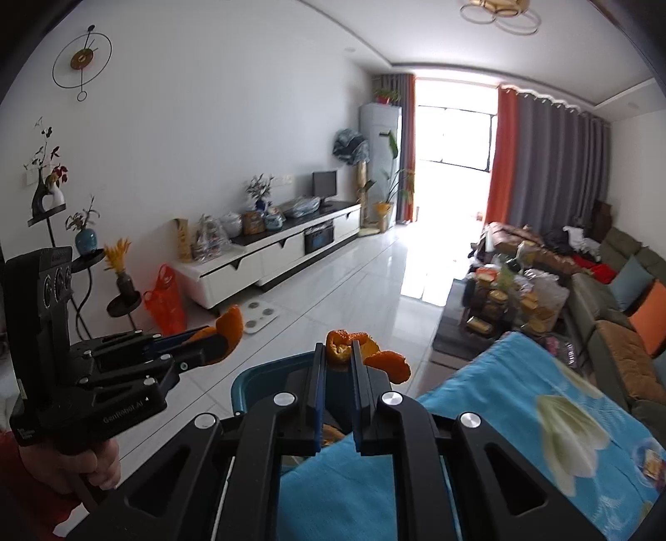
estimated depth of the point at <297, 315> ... 6 feet
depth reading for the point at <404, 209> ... 12 feet
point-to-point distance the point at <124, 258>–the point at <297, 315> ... 4 feet
